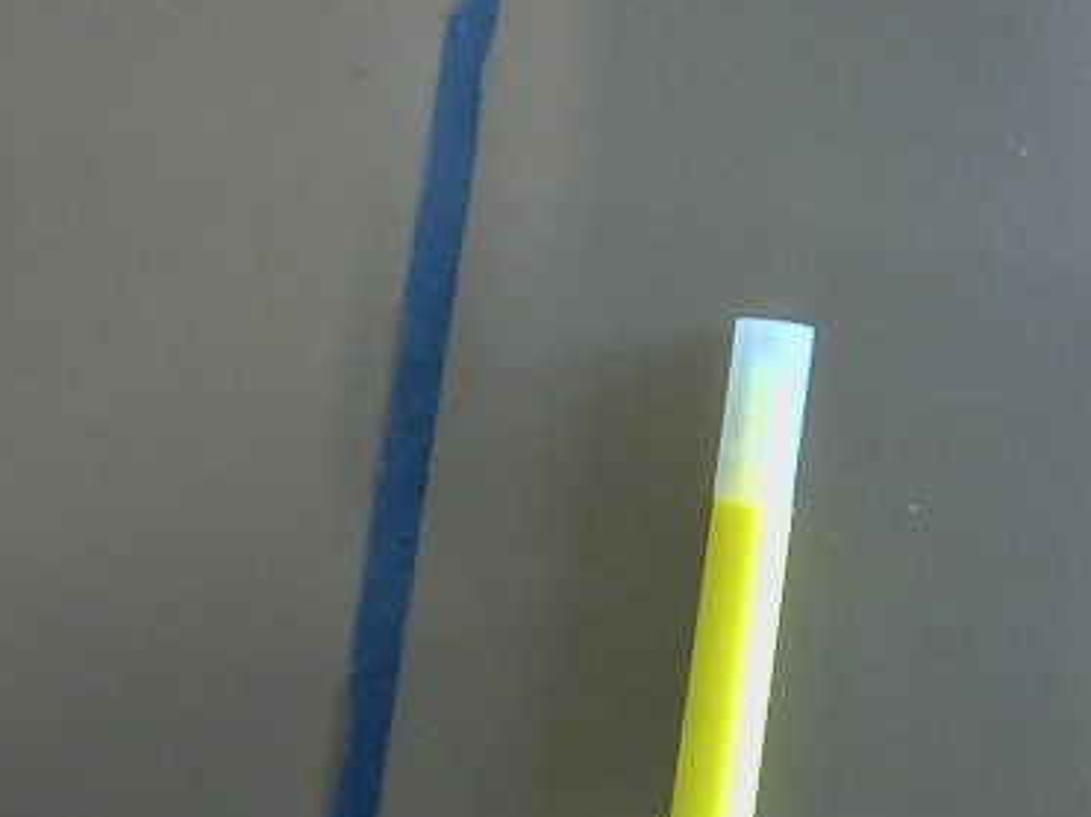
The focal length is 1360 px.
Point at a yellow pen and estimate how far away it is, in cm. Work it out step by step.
Pixel: (748, 548)
Edges: (693, 668), (769, 678)
Span in the image = sqrt((769 - 693)**2 + (678 - 668)**2) = 77 px
Actual span ~ 1.5 cm
Distance = focal length * actual span / span in the image = 1360 * 1.5 / 77 = 26.5 cm
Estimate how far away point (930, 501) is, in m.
0.274
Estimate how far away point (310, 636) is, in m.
0.269
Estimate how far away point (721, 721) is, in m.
0.260
